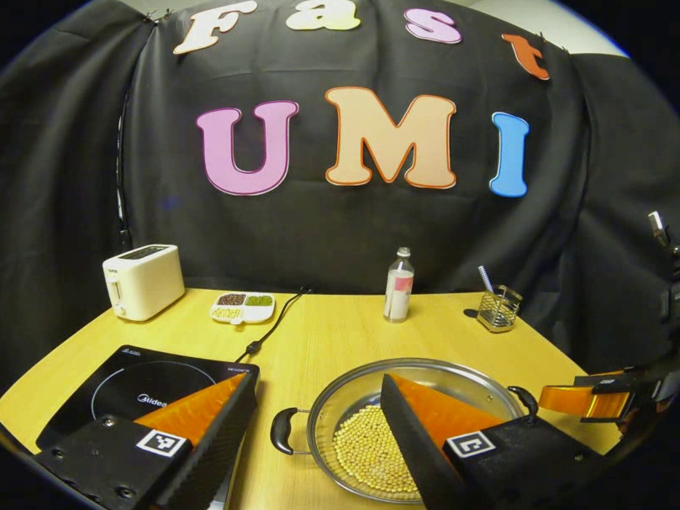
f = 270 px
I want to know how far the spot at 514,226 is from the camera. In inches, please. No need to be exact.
25 inches
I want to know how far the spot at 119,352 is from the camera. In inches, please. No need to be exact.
12 inches
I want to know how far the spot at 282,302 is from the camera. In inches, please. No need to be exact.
26 inches
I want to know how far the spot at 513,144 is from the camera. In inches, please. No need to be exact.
22 inches
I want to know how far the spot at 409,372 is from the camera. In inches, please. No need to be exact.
13 inches
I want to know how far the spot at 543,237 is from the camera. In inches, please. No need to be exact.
25 inches
